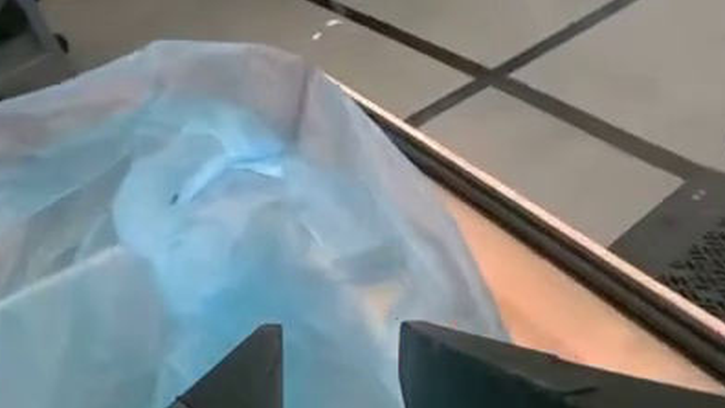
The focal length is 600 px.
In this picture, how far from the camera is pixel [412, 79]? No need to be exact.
2.3m
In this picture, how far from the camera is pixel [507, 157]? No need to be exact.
1.8m
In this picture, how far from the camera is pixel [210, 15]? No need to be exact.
3.1m
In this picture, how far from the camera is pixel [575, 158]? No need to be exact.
1.8m
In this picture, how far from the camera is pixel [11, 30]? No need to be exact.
2.4m
